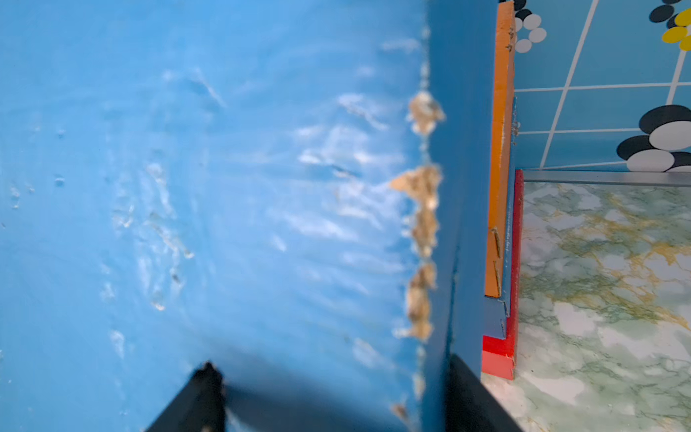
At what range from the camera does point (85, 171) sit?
9.8 cm

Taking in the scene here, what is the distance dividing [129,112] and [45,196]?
77mm

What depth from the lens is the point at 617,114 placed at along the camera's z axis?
1.661 ft

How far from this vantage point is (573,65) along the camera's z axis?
0.46 meters

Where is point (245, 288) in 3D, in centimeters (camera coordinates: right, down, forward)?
(-2.1, 1.4, 7.1)

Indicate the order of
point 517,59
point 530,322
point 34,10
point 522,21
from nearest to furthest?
point 34,10 < point 522,21 < point 517,59 < point 530,322

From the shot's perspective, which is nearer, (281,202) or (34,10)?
(281,202)

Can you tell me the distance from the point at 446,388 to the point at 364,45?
72mm

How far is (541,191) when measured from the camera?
601 mm

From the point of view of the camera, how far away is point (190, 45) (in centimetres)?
6.2

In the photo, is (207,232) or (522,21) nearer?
(207,232)

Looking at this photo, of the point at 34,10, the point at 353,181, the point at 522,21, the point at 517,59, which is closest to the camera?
the point at 353,181

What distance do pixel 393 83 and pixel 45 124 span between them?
0.13 metres

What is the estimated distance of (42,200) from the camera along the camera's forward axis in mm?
123

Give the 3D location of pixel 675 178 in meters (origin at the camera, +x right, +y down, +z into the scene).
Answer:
(0.502, -0.057, 0.539)

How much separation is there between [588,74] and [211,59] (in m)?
0.57

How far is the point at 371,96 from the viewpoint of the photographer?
0.164 ft

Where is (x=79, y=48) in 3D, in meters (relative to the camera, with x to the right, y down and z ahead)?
(-0.074, -0.043, 0.084)

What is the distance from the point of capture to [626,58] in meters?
0.44

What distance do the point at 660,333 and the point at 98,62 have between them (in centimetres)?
61.4

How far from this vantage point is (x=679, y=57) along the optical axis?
1.384ft

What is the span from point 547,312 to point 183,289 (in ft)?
1.79

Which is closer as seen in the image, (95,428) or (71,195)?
(71,195)
